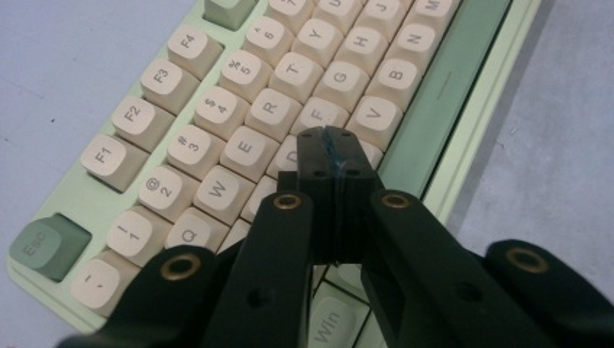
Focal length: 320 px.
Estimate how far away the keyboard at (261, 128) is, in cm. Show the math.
True span ≈ 20.1 cm
Edge pixels: (49, 195), (519, 49)
Apparent span = sqrt((519 - 49)^2 + (195 - 49)^2) = 492 px
Distance = focal length * true span / apparent span = 320 * 20.1 / 492 = 13.1 cm
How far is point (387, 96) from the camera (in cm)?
12.1
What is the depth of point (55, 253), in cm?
11.0
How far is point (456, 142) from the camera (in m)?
0.12
